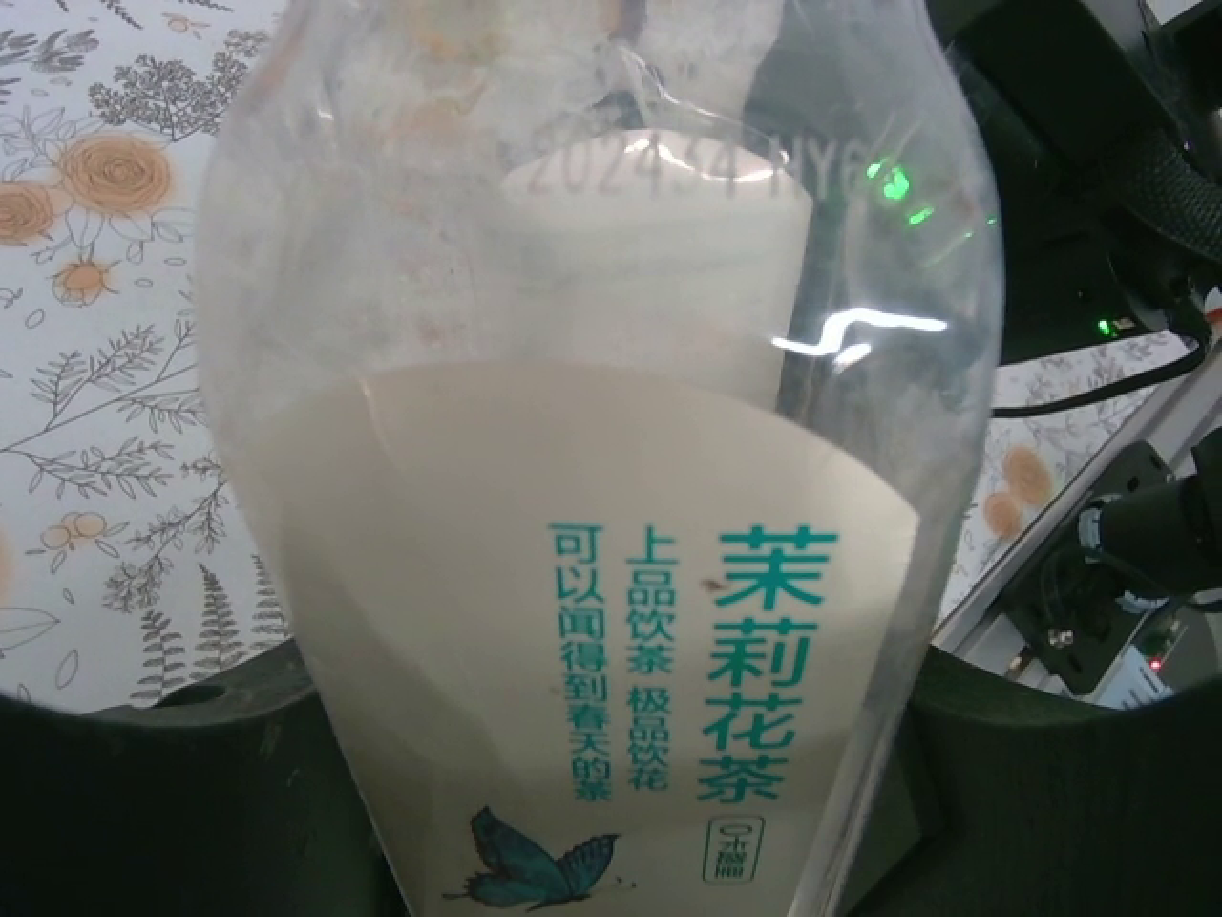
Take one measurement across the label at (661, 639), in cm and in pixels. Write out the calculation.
Real span ≈ 5.5 cm
Endpoints: (300, 639), (881, 639)
Apparent span = 881 - 300 = 581 px
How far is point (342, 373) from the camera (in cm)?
6.1
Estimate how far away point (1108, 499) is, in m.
0.453
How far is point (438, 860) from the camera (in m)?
0.083
